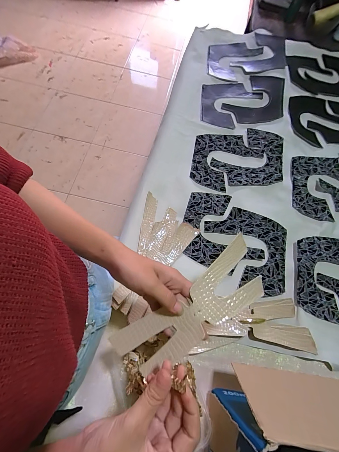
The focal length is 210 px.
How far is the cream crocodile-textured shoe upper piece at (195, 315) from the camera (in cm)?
27.4
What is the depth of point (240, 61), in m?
0.67
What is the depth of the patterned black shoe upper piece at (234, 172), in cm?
56.2
